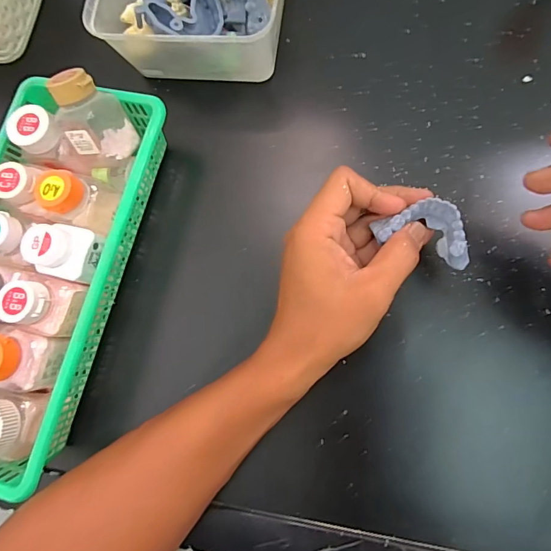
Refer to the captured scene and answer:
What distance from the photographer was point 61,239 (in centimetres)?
30.5

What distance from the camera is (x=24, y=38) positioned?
421 mm

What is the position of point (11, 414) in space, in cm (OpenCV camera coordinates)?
(-17.3, 8.9, 29.2)

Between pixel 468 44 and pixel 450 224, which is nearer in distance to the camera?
pixel 450 224

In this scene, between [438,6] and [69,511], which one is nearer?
[69,511]

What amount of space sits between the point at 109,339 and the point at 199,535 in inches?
6.51

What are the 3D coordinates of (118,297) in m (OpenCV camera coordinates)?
(-0.133, 0.016, 0.361)

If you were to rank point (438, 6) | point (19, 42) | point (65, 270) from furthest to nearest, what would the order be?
1. point (19, 42)
2. point (438, 6)
3. point (65, 270)

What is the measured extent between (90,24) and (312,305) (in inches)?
11.74

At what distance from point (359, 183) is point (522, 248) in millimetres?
158

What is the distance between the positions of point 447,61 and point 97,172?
0.328 m

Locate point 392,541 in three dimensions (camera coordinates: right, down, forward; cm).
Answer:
(8.3, 18.4, 29.9)

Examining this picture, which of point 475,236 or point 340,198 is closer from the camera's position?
point 340,198

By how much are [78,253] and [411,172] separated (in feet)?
0.900

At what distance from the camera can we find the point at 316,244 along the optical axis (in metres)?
0.260

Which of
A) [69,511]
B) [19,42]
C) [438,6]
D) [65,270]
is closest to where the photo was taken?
[69,511]

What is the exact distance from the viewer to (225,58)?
34.1 centimetres

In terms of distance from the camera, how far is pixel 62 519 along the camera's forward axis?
10.20 inches

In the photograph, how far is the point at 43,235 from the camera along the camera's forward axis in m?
0.298

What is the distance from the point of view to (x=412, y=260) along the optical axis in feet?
0.846

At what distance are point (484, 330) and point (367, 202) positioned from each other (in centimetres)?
14.1

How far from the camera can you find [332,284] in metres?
0.250

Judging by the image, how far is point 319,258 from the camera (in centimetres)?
25.7
